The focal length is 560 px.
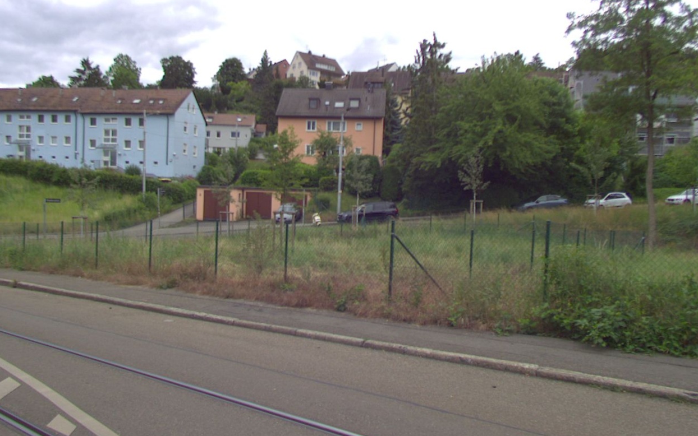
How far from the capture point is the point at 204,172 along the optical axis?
67313mm

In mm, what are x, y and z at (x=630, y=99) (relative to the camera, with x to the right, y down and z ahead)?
(15081, -6194, 31473)

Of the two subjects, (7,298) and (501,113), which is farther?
(501,113)

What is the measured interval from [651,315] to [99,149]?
70865 millimetres

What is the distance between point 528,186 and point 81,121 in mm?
54119

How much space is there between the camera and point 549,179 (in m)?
48.6

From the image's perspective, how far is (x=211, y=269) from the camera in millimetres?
12537

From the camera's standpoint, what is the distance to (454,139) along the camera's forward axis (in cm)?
4456

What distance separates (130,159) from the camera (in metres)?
68.2

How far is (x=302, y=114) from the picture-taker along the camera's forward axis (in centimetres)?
6558

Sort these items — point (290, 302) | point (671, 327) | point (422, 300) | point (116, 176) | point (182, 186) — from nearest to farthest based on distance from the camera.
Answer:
point (671, 327)
point (422, 300)
point (290, 302)
point (116, 176)
point (182, 186)

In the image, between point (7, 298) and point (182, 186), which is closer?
point (7, 298)

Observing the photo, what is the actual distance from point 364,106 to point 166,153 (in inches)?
978

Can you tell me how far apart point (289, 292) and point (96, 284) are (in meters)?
6.20

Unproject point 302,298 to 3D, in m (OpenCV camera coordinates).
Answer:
(-0.86, 1.41, 9.98)

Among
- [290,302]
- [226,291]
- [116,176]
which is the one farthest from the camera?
[116,176]

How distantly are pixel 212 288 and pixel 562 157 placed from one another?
44687mm

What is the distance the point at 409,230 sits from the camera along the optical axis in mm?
30622

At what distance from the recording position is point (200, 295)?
11.5 meters

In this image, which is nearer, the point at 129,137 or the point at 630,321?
the point at 630,321

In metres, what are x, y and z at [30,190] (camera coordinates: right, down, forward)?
(-31.77, -2.64, 53.44)

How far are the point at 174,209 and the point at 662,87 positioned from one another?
41912mm

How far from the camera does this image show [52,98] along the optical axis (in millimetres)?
72922
